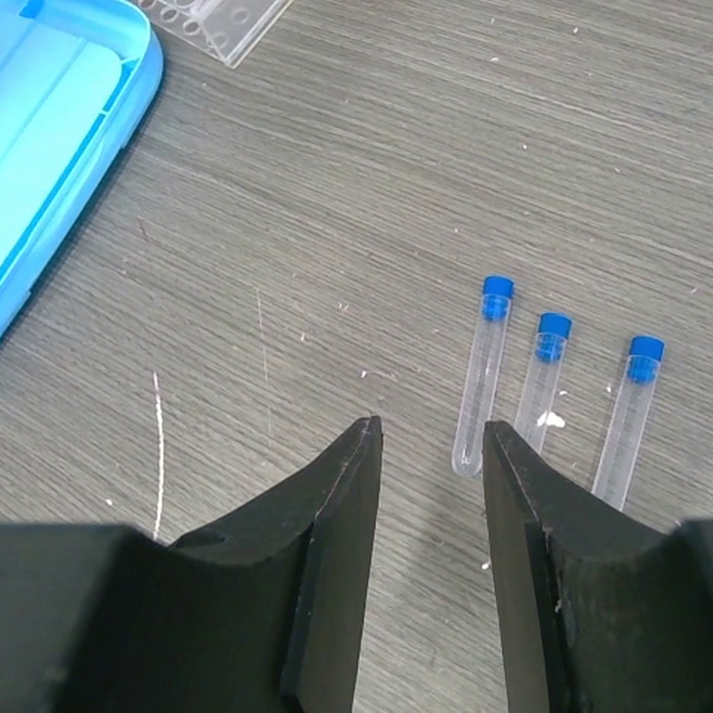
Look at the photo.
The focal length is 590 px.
(1) If the camera panned left, would the blue tray at x=66, y=70's distance from the centre of the view grow?
Solution: No.
(2) Does the part of the blue tray at x=66, y=70 lie within pixel columns width / 2 to width?
Solution: No.
(3) Cutting the print down the middle and keeping only the left piece, would you still have most of the blue cap at x=498, y=288?
Solution: No.
